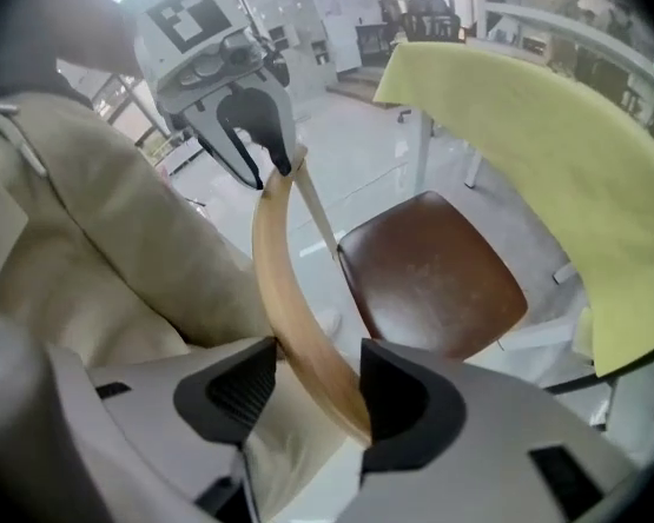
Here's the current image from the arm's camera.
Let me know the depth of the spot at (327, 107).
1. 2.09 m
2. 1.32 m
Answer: 1. 2.09 m
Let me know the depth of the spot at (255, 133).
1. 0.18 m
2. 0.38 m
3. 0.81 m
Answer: 1. 0.18 m
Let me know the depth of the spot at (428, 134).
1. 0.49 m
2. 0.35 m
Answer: 1. 0.49 m
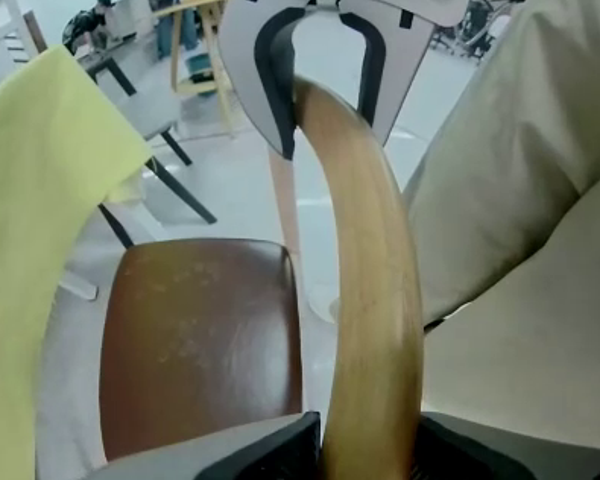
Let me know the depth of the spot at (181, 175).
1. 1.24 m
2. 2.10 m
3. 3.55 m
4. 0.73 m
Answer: 1. 1.24 m
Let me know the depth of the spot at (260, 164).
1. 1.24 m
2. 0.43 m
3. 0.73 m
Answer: 1. 1.24 m
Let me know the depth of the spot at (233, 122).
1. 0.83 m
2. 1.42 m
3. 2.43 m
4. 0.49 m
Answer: 2. 1.42 m
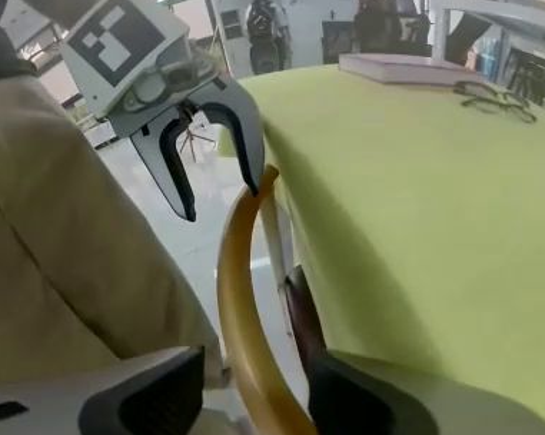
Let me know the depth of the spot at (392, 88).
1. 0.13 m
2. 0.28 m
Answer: 2. 0.28 m
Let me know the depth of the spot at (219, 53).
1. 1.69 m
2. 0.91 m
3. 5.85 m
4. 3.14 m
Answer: 4. 3.14 m
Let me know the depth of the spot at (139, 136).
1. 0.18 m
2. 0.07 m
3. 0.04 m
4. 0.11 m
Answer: 1. 0.18 m
